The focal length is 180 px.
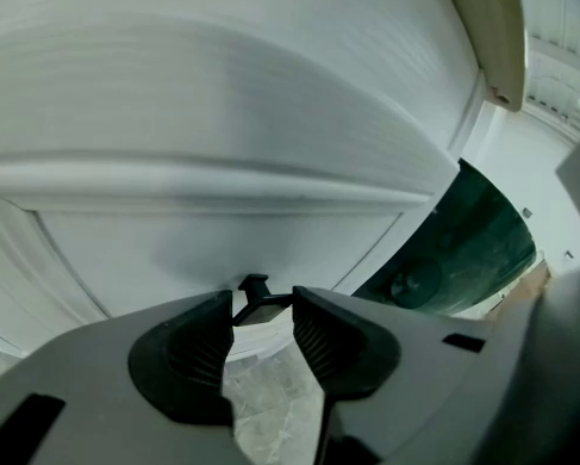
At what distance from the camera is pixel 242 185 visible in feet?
0.194

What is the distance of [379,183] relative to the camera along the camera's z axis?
10.1cm

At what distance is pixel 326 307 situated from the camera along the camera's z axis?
0.078 meters

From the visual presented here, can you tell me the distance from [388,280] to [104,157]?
0.672m

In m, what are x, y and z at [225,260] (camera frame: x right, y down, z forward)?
(-0.032, 0.015, 0.086)

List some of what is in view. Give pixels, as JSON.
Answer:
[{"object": "white drawer", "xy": [206, 233]}]

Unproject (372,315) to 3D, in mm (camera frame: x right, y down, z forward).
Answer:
(32, 33, 67)

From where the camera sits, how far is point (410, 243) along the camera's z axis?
1.564 feet

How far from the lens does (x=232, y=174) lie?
5.6 cm

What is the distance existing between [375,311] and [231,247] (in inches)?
2.68

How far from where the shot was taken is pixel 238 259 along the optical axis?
0.090 meters

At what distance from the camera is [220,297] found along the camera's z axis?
8.5cm

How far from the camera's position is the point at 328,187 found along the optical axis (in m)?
0.081
